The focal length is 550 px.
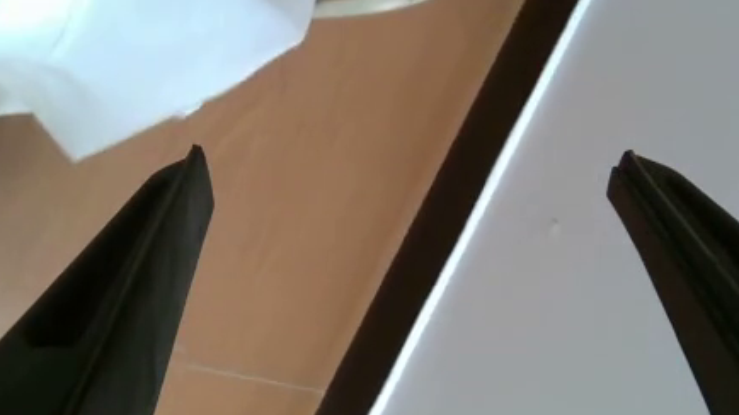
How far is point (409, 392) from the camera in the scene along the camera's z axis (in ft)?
2.356

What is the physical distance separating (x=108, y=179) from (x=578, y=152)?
52.5 cm

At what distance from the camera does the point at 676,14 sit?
2.057ft

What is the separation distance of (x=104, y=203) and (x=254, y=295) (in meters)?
0.216

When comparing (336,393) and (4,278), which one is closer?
(4,278)

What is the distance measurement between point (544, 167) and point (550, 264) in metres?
0.126

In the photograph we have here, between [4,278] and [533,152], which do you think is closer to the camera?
[4,278]

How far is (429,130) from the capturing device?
2.523 feet

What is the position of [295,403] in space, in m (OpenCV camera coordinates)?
(-0.105, 0.280, 0.797)

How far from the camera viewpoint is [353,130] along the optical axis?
2.306 ft

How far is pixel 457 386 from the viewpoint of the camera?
0.671 meters

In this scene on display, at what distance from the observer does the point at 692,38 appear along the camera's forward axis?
1.980 feet

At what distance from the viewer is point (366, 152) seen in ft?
2.372

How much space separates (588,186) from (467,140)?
20.3cm

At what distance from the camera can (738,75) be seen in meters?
0.555

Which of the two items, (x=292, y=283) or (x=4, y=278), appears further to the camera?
(x=292, y=283)

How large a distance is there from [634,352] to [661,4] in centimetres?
40.7

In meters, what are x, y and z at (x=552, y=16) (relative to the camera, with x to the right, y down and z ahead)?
(0.254, -0.265, 0.760)

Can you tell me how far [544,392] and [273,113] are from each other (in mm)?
427

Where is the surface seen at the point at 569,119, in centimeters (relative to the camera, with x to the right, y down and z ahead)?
(24.9, -10.9, 68.4)

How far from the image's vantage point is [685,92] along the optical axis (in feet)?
1.934
